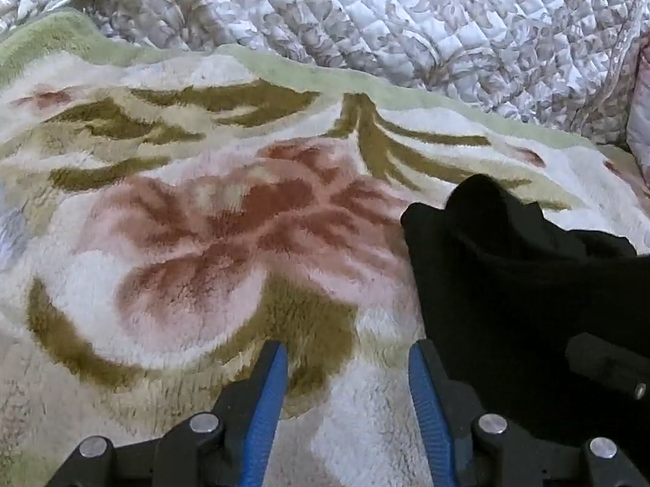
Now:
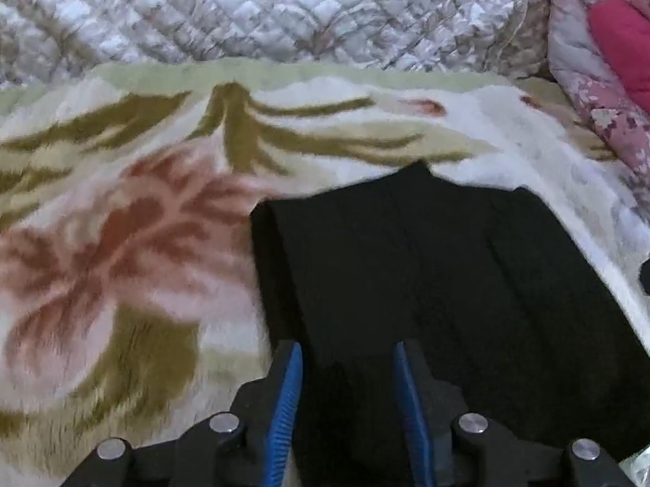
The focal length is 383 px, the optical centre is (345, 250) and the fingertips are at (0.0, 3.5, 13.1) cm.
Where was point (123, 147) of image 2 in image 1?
[256, 128]
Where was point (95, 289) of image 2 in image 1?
[238, 255]
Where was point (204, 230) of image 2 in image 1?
[353, 224]
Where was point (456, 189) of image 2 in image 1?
[561, 232]
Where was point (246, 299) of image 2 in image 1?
[400, 294]
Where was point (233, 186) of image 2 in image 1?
[374, 190]
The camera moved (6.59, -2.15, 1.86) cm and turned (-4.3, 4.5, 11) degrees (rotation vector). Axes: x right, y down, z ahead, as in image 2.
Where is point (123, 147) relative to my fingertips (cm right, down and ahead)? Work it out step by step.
Same point in image 1: (256, 128)
Lens distortion: too large to triangulate
Depth by eye ≈ 27.2 cm
Right of the camera ≈ -18.4 cm
Down from the camera ≈ -8.6 cm
From the fingertips = (right, down, depth) - fingertips = (-18.4, -8.6, 27.2) - (0.0, 3.5, 13.1) = (-18.4, -12.1, 14.1) cm
Between the fingers? no
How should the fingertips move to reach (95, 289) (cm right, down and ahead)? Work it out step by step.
Same point in image 1: (238, 255)
Lens distortion: too large to triangulate
Depth by eye ≈ 18.0 cm
Right of the camera ≈ -14.0 cm
Down from the camera ≈ 2.2 cm
From the fingertips = (right, down, depth) - fingertips = (-14.0, 2.2, 18.0) - (0.0, 3.5, 13.1) = (-14.0, -1.3, 4.9) cm
Between the fingers? no
